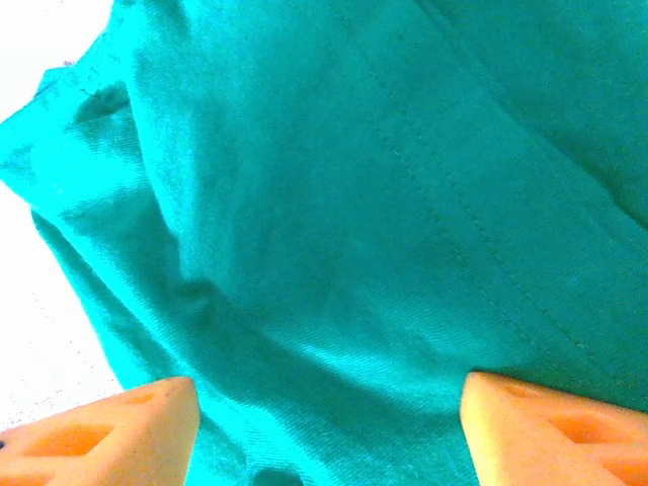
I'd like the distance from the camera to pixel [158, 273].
12.1 cm.

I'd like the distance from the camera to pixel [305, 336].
10.6 cm.

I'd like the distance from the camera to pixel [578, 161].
8.5 cm.

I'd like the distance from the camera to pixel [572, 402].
7.4 cm.

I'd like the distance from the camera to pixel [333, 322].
10.3 cm.

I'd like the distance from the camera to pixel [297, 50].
10.2 cm.

